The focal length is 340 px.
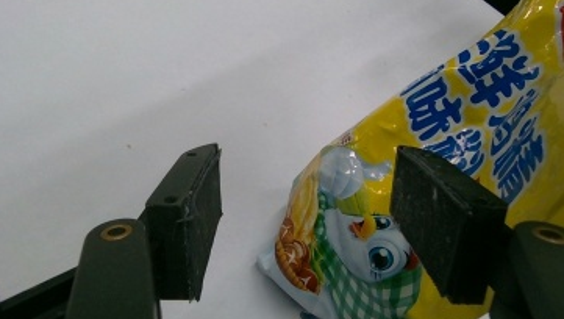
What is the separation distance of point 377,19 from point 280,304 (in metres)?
0.339

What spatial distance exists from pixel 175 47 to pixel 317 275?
20.6cm

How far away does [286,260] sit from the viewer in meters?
0.172

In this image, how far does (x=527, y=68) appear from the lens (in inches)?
4.67

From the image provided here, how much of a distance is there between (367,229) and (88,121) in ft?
0.589

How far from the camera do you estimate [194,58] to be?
0.269 m

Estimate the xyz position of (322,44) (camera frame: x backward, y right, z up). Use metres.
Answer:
(-0.337, 0.040, 0.114)

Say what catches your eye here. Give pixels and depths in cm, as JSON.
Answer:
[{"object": "pouch", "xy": [474, 118], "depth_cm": 12.9}]

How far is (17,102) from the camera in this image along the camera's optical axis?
0.653ft

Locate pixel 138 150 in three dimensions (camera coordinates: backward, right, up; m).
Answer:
(-0.209, -0.090, 0.005)

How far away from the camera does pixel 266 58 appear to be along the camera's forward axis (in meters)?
0.298

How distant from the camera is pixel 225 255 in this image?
19.5cm

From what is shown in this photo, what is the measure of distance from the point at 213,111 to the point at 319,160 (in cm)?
10.7

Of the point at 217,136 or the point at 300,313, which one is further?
the point at 217,136

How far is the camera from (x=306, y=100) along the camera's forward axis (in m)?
0.288

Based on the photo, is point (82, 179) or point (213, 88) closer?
point (82, 179)

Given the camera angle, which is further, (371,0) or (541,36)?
(371,0)

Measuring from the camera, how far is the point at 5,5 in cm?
23.3
